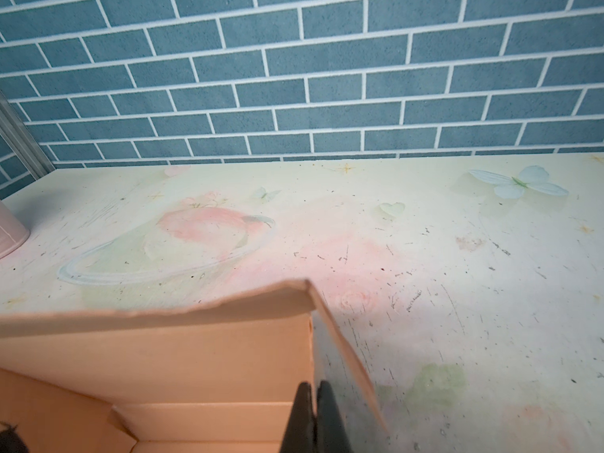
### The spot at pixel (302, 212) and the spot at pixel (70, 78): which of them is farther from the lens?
Farther: the spot at pixel (70, 78)

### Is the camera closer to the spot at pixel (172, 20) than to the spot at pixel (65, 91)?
Yes

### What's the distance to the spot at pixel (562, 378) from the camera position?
It's about 18.7 centimetres away.

